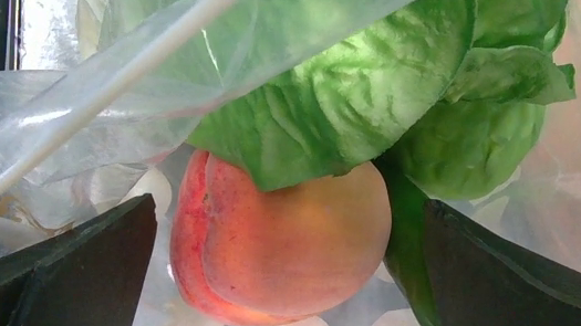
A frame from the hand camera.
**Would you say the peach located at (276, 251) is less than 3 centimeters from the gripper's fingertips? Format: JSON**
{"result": true}

